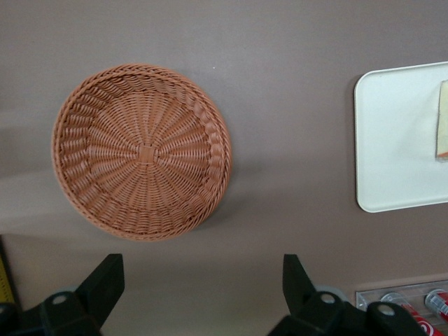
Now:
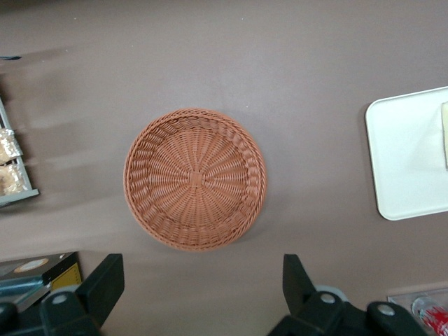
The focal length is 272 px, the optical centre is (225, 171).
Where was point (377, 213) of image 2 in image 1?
[355, 203]
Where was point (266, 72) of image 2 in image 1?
[240, 25]
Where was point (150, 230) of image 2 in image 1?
[87, 215]
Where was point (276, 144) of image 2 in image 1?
[246, 117]
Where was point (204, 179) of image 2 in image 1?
[157, 155]
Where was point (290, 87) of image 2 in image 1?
[269, 46]
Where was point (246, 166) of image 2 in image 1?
[208, 142]
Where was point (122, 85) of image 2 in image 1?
[51, 26]
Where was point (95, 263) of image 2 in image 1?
[23, 249]
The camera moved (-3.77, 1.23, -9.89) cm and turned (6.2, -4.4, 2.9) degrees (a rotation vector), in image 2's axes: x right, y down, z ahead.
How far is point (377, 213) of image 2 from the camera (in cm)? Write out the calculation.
Same point in image 1: (355, 203)
Lens distortion: small
With the camera's turn undone = (355, 203) rotated by (-6.2, 4.4, -2.9) degrees = (387, 228)
Parallax in y = 228 - 213 = 15 px
Pixels from centre = 228 - 171 = 57 px
Depth = (focal length * move down - pixels from centre * move ahead) / parallax = (272 * 1.23 - 57 * (-9.89)) / 15 = (334.56 - (-563.73)) / 15 = 898.29 / 15 = 59.9 cm
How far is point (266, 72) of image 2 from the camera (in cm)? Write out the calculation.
Same point in image 1: (240, 25)
Lens distortion: small
With the camera's turn undone = (240, 25) rotated by (-6.2, 4.4, -2.9) degrees = (253, 59)
Parallax in x = 253 - 266 = -13 px
Pixels from centre = 253 - 225 = 28 px
Depth = (focal length * move right - pixels from centre * move ahead) / parallax = (272 * (-3.77) - 28 * (-9.89)) / (-13) = (-1025.44 - (-276.92)) / (-13) = -748.52 / (-13) = 57.6 cm
